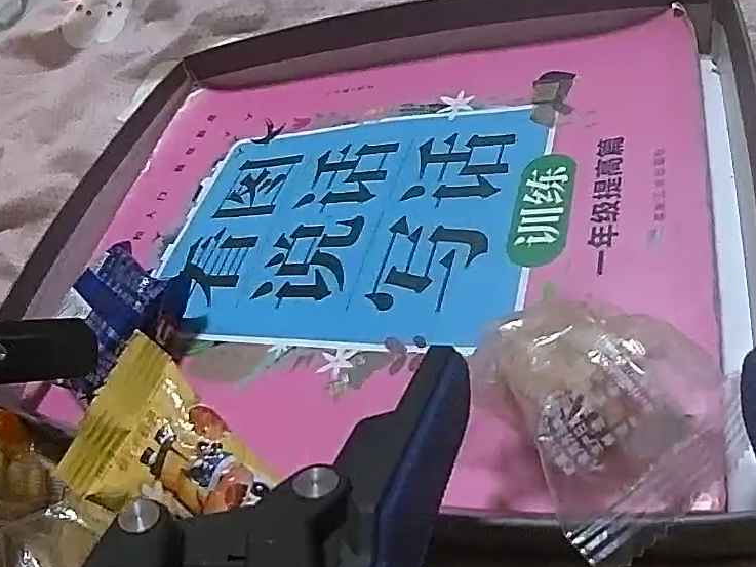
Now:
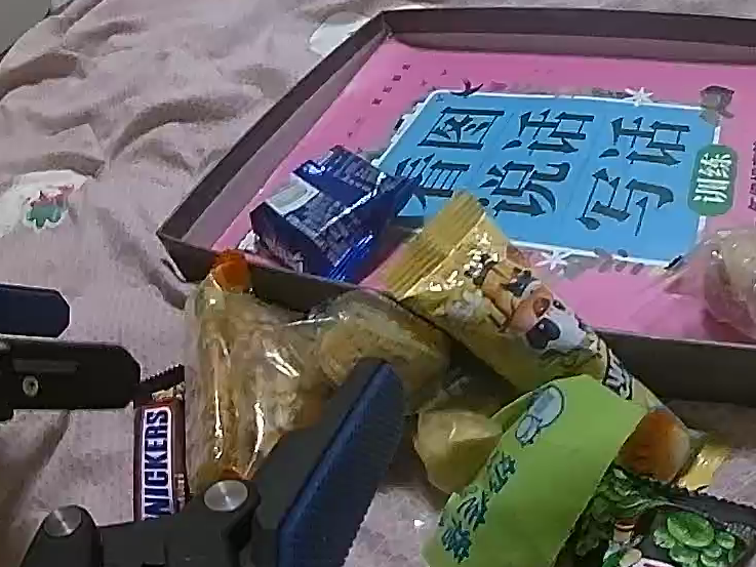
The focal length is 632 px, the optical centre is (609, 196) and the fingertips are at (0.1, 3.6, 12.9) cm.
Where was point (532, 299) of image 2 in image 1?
[222, 488]
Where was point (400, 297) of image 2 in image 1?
[86, 494]
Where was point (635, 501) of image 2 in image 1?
out of view
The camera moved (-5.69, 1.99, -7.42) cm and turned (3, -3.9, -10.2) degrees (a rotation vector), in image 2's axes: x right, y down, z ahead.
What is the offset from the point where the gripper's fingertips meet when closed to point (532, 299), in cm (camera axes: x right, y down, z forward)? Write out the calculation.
In image 1: (222, 488)
Lens distortion: too large to triangulate
Estimated depth ~ 17.4 cm
Right of the camera = (x - centre x) * depth / focal length = (532 - 609) * 17.4 / 632 = -2.1 cm
Down from the camera = (y - centre y) * depth / focal length = (299 - 196) * 17.4 / 632 = 2.8 cm
Offset = (right, down, depth) - fingertips = (-2.1, 2.8, 17.4) - (0.1, 3.6, 12.9) = (-2.2, -0.8, 4.5) cm
Is that point where the fingertips would close? no
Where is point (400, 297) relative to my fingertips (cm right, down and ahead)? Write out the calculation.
In image 1: (86, 494)
Lens distortion: too large to triangulate
Estimated depth ~ 16.6 cm
Right of the camera ~ -5.8 cm
Down from the camera ~ 2.8 cm
Offset = (right, down, depth) - fingertips = (-5.8, 2.8, 16.6) - (0.1, 3.6, 12.9) = (-5.9, -0.8, 3.7) cm
Is that point where the fingertips would close? no
